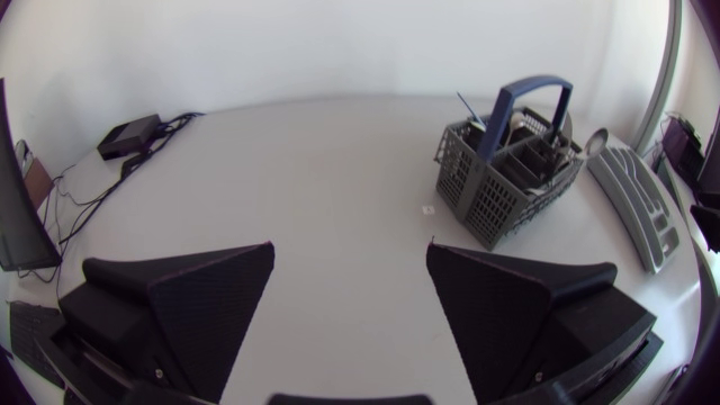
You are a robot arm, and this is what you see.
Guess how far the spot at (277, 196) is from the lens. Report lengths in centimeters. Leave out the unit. 40.4
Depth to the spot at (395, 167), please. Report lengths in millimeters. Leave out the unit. 444
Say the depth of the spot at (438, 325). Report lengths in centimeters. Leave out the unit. 24.9
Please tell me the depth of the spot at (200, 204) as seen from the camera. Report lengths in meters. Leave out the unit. 0.397
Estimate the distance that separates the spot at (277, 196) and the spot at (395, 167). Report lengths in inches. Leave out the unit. 8.2
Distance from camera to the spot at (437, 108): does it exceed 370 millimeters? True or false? true
